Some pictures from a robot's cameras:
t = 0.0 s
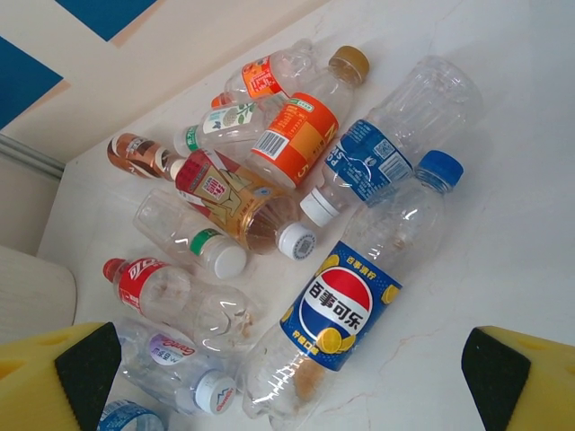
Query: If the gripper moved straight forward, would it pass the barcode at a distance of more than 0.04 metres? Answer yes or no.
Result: No.
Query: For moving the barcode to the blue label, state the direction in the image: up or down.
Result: Down.
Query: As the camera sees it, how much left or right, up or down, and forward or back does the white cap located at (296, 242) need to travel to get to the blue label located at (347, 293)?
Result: Right by 0.033 metres / down by 0.030 metres / back by 0.058 metres.
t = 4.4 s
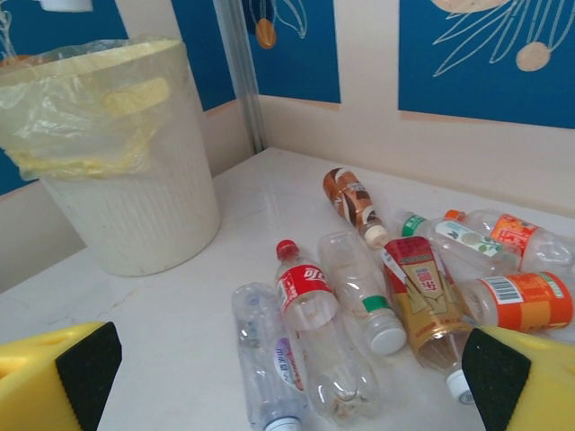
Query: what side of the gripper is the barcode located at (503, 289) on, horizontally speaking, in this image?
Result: Right.
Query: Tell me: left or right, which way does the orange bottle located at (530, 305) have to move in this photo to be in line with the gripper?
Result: Left.
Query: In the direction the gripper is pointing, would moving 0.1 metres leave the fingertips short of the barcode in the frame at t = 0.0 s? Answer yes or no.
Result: Yes.
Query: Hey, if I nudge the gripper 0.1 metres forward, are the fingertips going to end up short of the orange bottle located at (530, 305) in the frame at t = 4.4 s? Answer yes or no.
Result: Yes.
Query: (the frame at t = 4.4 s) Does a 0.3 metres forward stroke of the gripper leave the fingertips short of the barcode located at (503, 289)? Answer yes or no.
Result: No.
